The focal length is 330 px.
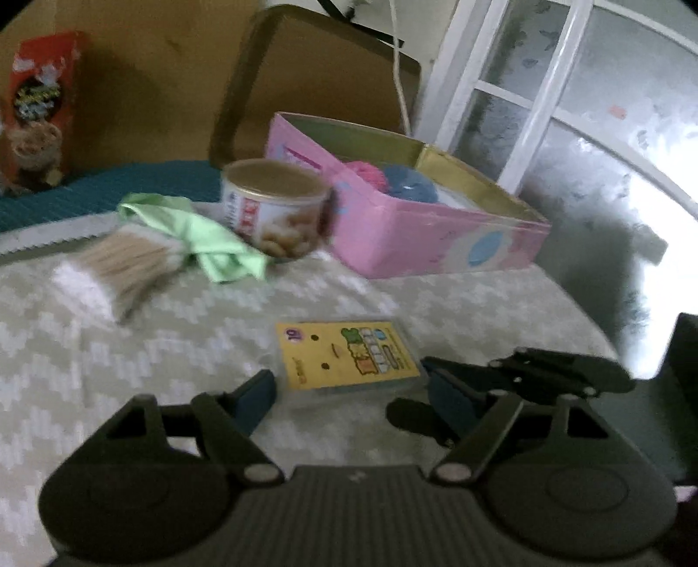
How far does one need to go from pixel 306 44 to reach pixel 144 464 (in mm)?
528

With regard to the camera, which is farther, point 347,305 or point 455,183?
point 455,183

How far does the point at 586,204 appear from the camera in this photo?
41.9 centimetres

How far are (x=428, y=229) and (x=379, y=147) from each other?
33.0 centimetres

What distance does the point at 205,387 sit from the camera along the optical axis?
0.14 meters

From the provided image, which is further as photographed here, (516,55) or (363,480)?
(516,55)

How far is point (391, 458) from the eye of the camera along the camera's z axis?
14.5 cm

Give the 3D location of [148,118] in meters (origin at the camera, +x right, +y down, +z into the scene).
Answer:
(-0.289, -0.250, 0.331)

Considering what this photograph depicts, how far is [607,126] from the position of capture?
13.81 inches

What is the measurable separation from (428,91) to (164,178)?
0.55 meters

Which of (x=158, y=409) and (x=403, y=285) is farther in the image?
(x=403, y=285)

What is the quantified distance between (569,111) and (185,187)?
583mm

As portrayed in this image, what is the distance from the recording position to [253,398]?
4.43 inches

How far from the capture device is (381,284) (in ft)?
0.82

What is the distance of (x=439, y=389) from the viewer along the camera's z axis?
0.13m

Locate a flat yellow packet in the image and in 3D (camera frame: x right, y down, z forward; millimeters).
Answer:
[349,354], at (-4, 31, 179)

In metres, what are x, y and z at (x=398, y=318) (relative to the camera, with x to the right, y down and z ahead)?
(0.029, 0.014, 0.223)

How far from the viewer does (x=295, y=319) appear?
0.19 meters

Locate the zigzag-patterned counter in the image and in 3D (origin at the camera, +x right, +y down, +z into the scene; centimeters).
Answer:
[109, 349], at (-12.7, 2.6, 13.0)
